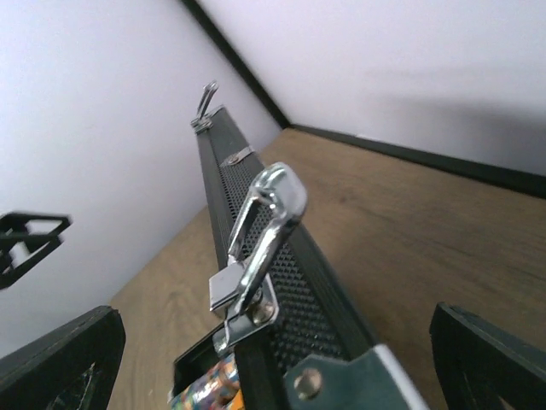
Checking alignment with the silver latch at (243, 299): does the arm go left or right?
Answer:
Left.
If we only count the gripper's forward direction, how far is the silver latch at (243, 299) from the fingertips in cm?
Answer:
Approximately 1.1 cm.
